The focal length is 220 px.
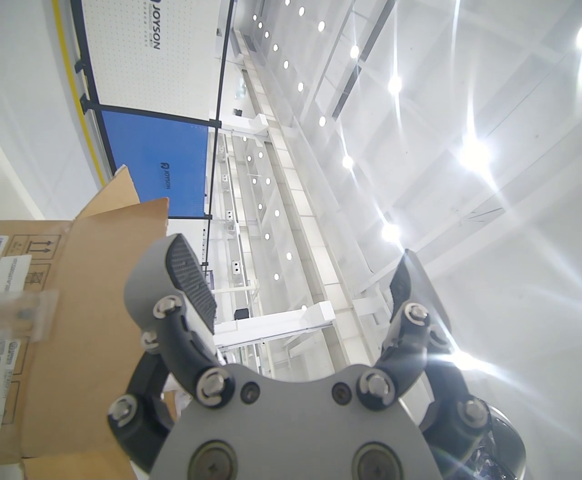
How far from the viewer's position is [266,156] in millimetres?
8909

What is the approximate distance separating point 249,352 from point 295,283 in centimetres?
292.6

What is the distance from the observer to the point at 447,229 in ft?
13.874

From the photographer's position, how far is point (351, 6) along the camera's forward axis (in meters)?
5.233

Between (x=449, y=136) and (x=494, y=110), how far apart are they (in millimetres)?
804

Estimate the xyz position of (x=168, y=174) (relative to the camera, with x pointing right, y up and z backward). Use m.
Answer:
(-1.471, 0.738, -2.420)

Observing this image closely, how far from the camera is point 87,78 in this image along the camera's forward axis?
1.566m

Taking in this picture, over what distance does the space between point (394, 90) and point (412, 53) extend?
0.758m

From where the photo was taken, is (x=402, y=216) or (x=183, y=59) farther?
(x=402, y=216)

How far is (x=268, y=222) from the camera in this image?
895.7 centimetres

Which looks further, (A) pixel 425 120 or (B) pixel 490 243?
(A) pixel 425 120

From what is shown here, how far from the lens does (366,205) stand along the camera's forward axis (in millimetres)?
6003

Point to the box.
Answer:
(81, 296)

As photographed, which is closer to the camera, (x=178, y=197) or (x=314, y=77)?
(x=178, y=197)

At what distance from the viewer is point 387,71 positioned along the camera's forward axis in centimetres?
496.7

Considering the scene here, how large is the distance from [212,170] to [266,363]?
706.4 cm

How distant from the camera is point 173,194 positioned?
264.6 cm

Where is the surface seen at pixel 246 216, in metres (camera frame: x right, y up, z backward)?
(-2.097, 0.971, -8.991)
